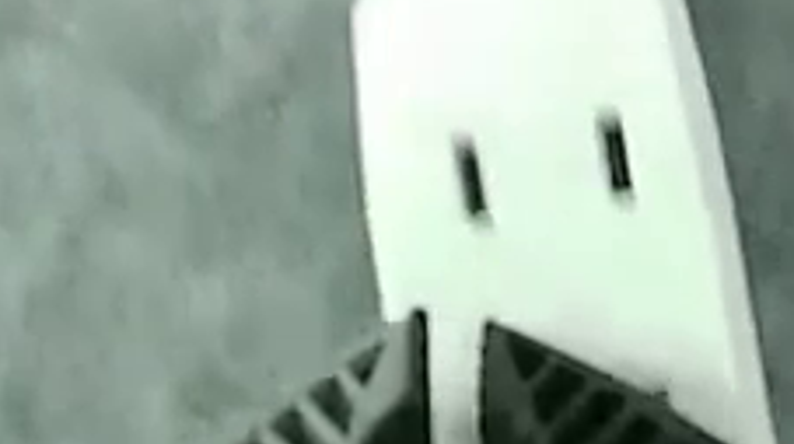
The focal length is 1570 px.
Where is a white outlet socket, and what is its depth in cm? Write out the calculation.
Position in the image: (547, 155)
Edges: (372, 255), (729, 184)
Apparent span = sqrt((729 - 372)^2 + (255 - 184)^2) = 364 px
Physical span ≈ 3.0 cm
Depth = focal length * physical span / apparent span = 1570 * 3.0 / 364 = 12.9 cm
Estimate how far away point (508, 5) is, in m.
0.130
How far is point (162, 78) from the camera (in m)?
0.147
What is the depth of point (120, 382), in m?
0.145
